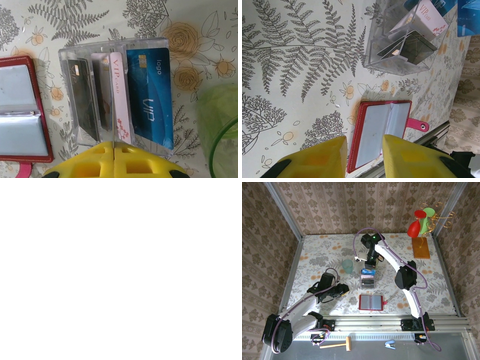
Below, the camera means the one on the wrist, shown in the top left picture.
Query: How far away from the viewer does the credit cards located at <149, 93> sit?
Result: about 15.6 centimetres
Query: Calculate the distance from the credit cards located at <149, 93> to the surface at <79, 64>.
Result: about 7.7 centimetres
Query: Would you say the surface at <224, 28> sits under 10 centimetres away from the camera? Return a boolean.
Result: false
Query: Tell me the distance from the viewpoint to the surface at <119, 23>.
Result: about 19.4 centimetres
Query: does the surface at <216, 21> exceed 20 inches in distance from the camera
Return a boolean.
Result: false
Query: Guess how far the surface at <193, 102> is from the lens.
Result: about 20.5 centimetres
